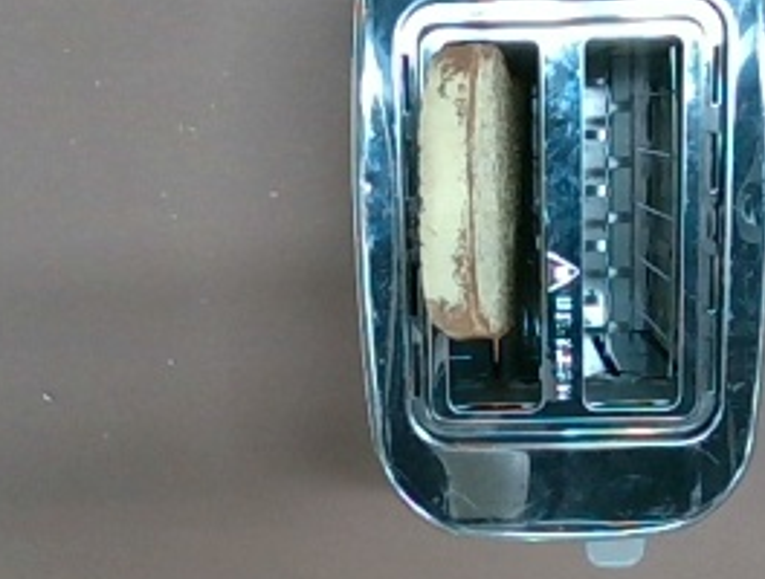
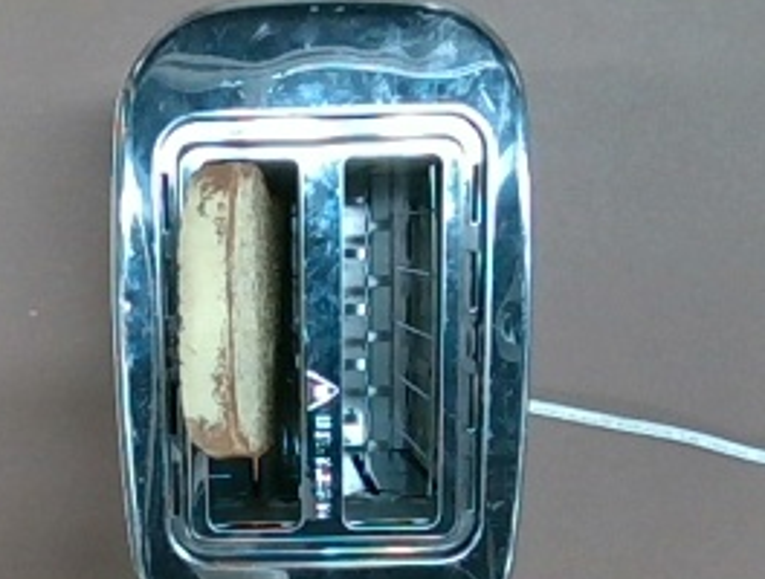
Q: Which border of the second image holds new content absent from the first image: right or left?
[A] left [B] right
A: [B] right
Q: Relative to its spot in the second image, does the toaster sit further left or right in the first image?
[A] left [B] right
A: [B] right
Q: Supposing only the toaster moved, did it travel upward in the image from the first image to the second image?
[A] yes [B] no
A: [B] no
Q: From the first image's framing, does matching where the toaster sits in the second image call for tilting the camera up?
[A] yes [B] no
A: [A] yes
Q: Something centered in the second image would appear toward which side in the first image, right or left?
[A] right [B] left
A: [A] right
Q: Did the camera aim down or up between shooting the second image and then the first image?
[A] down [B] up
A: [A] down
